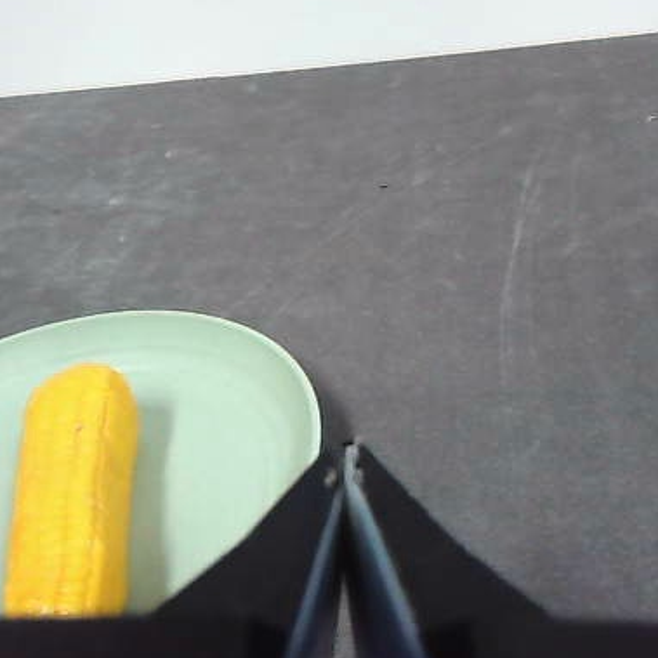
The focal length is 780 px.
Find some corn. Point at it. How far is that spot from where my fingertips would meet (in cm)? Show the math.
Where the fingertips would meet: at (344, 466), depth ≈ 13.4 cm
Corn: at (72, 518), depth ≈ 24.7 cm
Forward = object depth − fingertip depth = 24.7 − 13.4 = 11.3 cm
Right of the fingertips ≈ -8.6 cm
Down from the fingertips ≈ 3.8 cm
Straight-line distance = √(forward² + right² + down²) = √(11.3² + (-8.6)² + 3.8²) = 14.7 cm
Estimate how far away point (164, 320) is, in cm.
36.6
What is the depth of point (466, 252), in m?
0.43
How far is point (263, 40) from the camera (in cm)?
76.3
